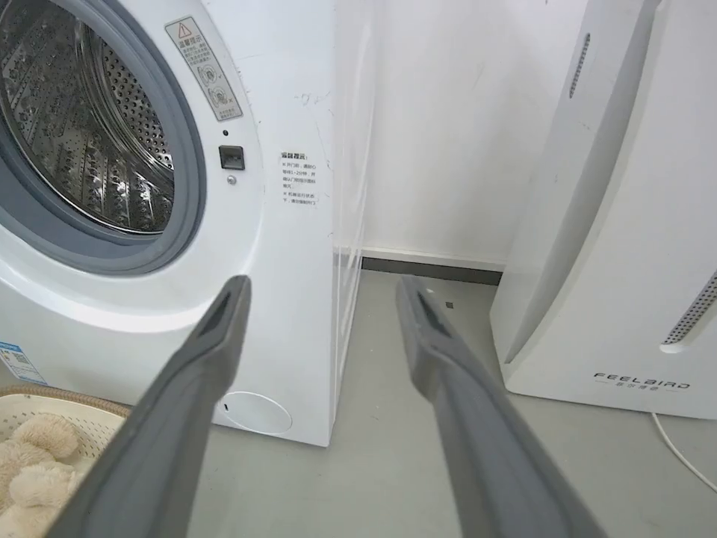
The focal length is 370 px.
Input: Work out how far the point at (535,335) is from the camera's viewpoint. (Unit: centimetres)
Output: Looks like 61.7 centimetres.
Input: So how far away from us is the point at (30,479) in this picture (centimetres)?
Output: 38.5 centimetres.
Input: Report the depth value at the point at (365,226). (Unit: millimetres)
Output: The point at (365,226) sits about 926 millimetres away.
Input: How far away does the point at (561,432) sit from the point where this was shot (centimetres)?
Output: About 66.0 centimetres from the camera.
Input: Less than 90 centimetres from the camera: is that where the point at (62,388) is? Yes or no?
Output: yes
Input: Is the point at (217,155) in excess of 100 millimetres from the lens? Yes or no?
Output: yes
